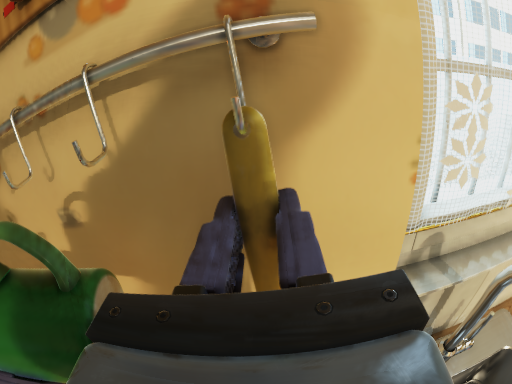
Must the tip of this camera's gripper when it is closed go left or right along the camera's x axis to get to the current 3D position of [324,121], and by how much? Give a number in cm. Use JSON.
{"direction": "right", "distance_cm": 5.1}

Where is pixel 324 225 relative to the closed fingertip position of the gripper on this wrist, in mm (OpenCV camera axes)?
(65, 21, 83)

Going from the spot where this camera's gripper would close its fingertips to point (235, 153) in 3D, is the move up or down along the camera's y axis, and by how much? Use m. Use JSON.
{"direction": "up", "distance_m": 0.032}

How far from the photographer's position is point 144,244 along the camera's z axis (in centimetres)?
25.5

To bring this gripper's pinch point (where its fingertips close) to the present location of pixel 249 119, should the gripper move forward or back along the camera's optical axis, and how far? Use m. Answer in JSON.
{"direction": "back", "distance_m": 0.035}

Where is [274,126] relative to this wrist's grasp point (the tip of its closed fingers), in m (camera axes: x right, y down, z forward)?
(0.012, -0.063, 0.035)

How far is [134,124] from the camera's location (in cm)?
18.7

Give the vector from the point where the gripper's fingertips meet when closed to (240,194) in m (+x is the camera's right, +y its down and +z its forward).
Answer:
(-0.011, -0.011, -0.020)

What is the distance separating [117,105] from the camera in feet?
0.585

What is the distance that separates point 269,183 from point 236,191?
0.018 metres

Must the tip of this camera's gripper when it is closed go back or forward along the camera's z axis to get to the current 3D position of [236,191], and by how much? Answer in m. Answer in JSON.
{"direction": "back", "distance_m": 0.019}

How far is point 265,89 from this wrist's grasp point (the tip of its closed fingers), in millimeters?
91

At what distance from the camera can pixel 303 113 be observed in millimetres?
182

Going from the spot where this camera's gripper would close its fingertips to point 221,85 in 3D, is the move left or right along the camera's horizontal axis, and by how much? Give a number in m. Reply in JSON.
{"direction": "left", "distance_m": 0.028}

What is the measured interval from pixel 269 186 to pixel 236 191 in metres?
0.018

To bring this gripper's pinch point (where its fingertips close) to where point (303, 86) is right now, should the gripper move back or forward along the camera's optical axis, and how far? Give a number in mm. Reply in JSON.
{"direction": "forward", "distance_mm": 19}

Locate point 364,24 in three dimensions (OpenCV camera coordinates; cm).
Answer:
(8.1, -12.5, 14.4)

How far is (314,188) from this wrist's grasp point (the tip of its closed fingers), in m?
0.081

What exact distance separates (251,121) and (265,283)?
3.83 inches

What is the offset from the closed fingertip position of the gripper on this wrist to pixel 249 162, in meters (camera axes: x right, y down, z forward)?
(-0.006, -0.027, -0.028)
